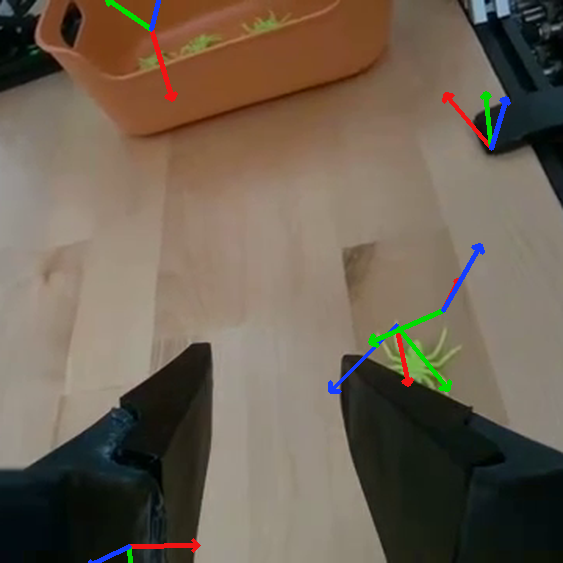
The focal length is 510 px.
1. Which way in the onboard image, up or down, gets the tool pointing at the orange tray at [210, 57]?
up
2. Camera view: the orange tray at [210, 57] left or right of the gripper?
left
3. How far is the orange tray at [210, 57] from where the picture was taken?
280 mm
